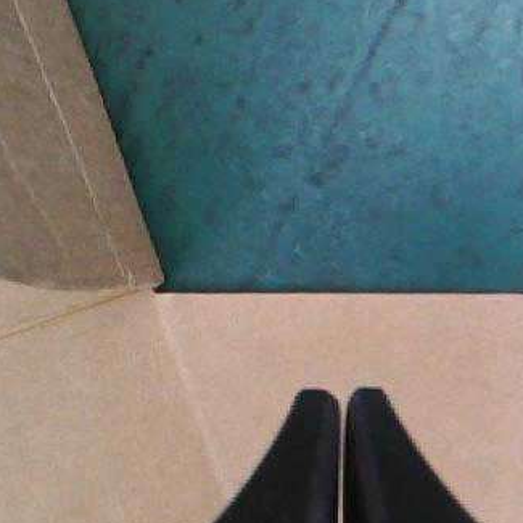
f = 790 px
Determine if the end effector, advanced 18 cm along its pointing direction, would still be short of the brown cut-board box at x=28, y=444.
No
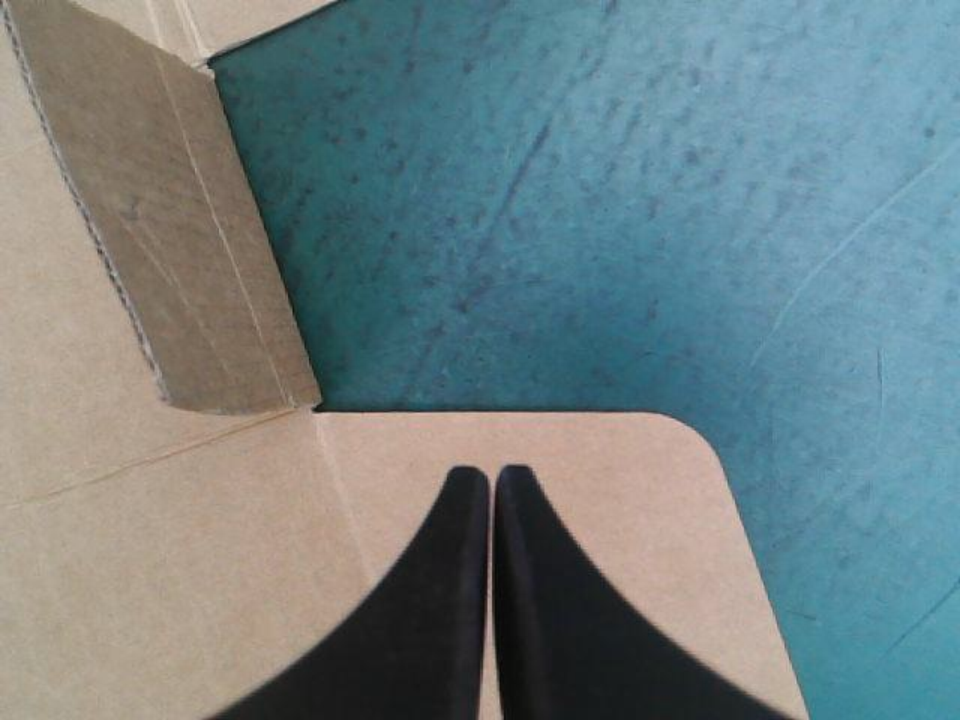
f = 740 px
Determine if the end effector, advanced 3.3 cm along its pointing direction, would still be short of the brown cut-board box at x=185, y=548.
Yes
